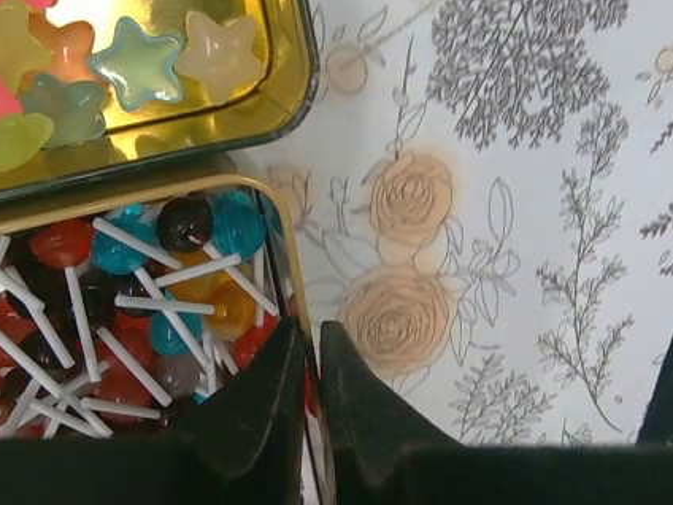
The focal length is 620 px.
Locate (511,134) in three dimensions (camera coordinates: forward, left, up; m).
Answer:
(0.187, -0.052, 0.035)

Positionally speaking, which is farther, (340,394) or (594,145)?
(594,145)

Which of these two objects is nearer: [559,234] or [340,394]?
[340,394]

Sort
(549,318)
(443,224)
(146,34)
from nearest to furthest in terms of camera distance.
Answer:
(146,34) → (443,224) → (549,318)

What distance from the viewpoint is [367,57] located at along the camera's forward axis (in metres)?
0.167

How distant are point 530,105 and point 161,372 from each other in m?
0.129

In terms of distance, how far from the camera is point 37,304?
0.463 feet

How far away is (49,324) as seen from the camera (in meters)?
0.145

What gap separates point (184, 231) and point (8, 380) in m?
0.057

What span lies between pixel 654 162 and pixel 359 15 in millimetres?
111

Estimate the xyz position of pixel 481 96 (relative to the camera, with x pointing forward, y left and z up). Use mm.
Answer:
(180, -42, 45)

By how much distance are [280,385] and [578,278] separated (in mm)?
143

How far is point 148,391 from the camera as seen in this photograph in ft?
0.518

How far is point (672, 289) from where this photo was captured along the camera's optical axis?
0.744ft

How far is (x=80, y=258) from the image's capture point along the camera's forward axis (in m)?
0.142

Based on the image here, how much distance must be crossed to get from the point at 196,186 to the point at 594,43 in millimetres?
127

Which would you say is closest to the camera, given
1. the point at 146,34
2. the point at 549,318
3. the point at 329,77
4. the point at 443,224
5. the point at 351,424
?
the point at 351,424

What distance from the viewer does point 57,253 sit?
0.140m

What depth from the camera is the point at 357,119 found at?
0.565 ft

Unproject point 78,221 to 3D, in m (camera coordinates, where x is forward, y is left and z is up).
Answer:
(0.140, 0.059, 0.007)

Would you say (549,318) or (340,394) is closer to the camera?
(340,394)

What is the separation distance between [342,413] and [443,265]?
0.111 meters

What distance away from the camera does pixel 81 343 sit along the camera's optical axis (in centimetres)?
14.8
